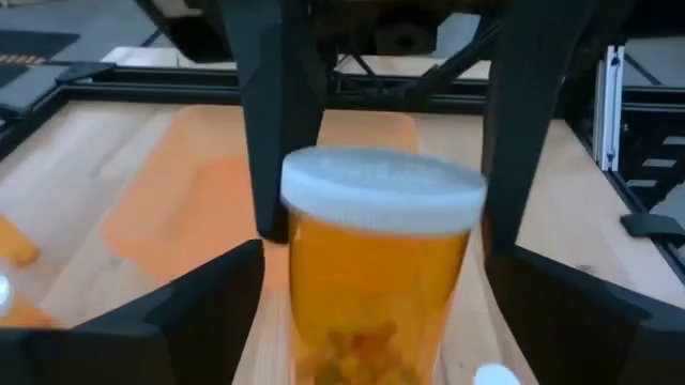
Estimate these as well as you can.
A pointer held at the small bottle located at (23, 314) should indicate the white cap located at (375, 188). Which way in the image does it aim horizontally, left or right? right
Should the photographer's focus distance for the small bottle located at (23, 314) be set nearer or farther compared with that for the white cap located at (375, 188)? farther
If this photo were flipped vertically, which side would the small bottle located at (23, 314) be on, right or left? left
